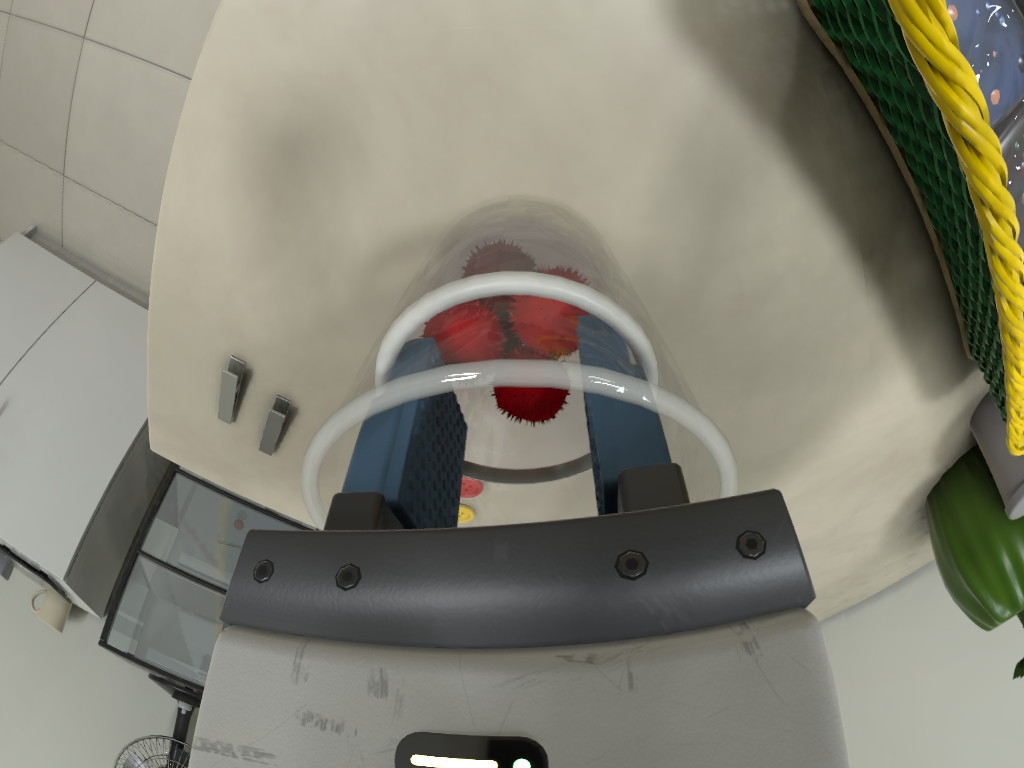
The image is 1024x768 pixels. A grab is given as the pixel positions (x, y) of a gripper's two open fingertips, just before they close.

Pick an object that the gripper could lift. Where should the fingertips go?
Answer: [[206, 379], [255, 405]]

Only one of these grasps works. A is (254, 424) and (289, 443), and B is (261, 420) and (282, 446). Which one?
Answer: A

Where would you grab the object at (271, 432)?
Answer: [[249, 416], [297, 439]]

